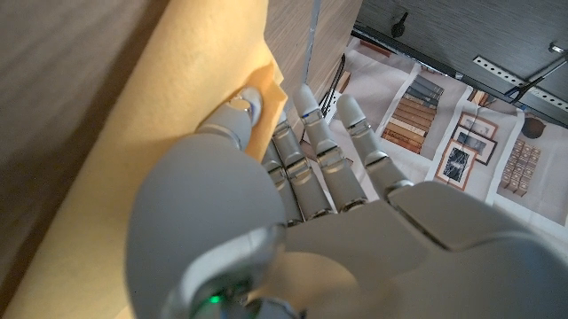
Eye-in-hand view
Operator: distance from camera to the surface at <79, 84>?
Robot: Somewhere near 69mm.
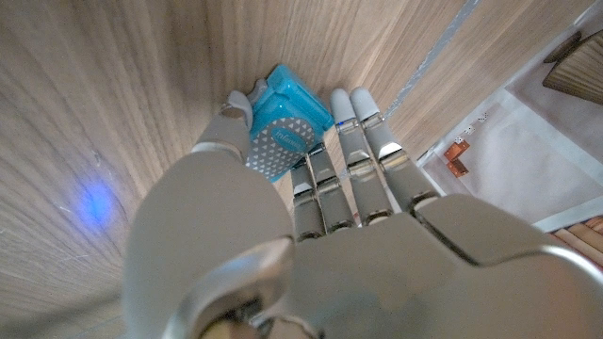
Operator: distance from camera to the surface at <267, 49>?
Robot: Somewhere near 113mm.
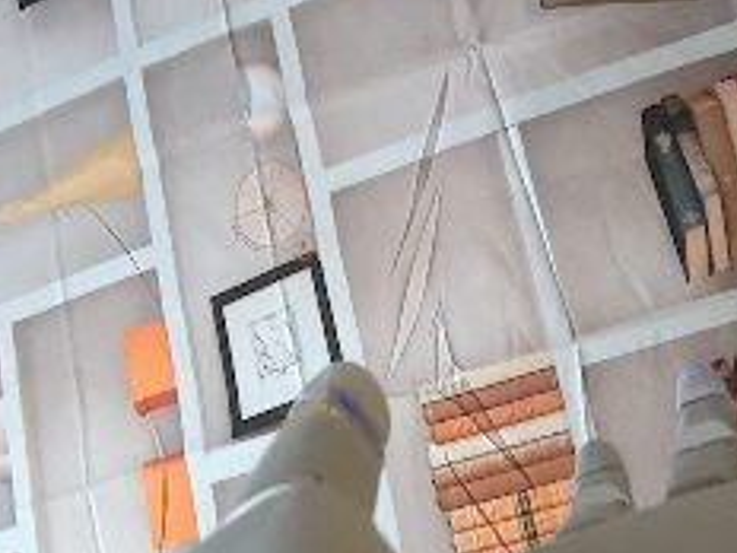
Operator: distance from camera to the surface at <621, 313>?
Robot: Somewhere near 445mm.
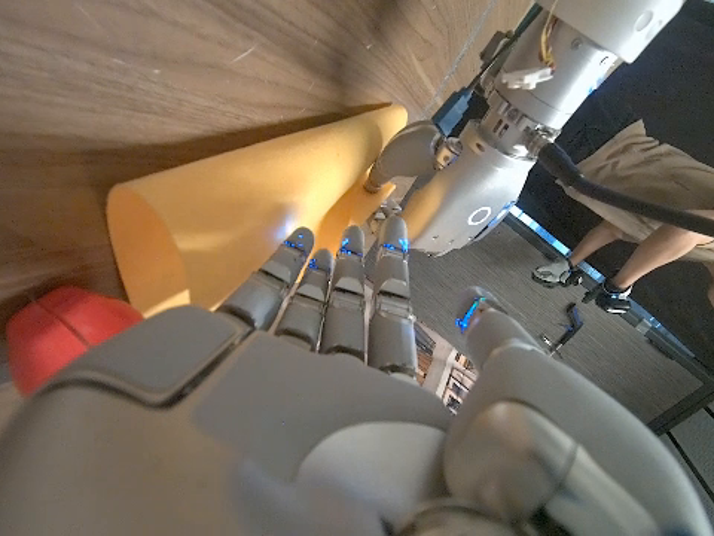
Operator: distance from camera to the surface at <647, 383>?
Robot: Somewhere near 1643mm.
